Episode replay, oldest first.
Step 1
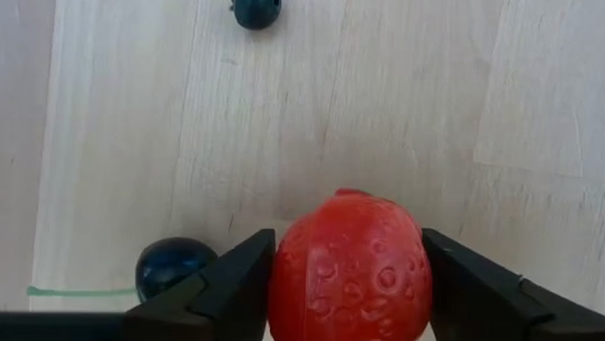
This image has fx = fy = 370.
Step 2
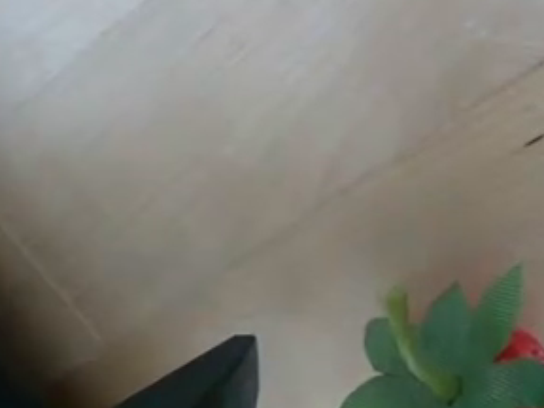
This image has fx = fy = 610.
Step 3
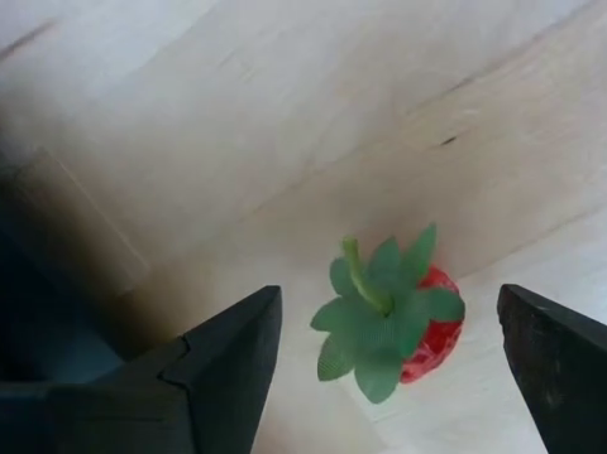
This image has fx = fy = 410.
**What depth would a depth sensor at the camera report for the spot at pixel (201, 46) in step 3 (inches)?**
4.0 in

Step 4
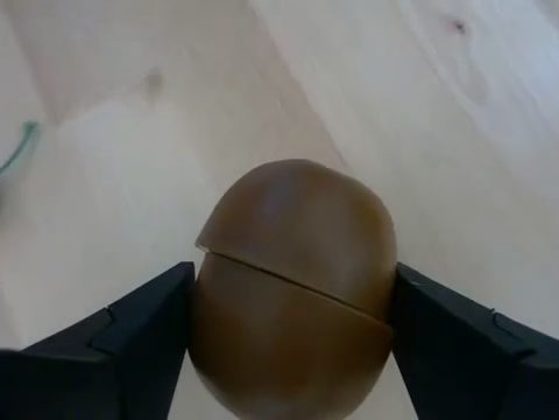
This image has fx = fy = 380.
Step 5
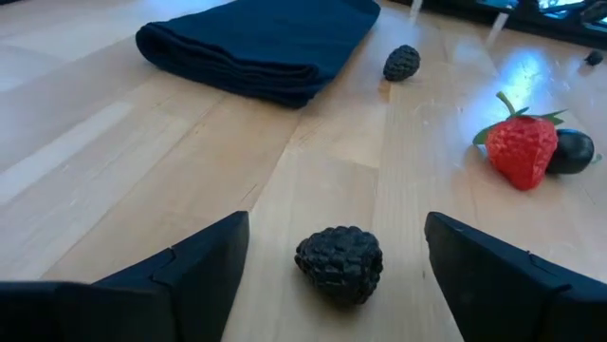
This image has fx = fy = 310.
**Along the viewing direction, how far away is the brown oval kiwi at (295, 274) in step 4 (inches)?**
3.3 in

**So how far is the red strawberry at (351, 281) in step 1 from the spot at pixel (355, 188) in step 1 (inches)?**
1.6 in

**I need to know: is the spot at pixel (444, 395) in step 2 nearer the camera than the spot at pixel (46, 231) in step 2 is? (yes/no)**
yes

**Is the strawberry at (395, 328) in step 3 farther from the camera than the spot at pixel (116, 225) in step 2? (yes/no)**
no

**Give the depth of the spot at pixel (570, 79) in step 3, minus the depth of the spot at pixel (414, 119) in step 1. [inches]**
-0.9 in

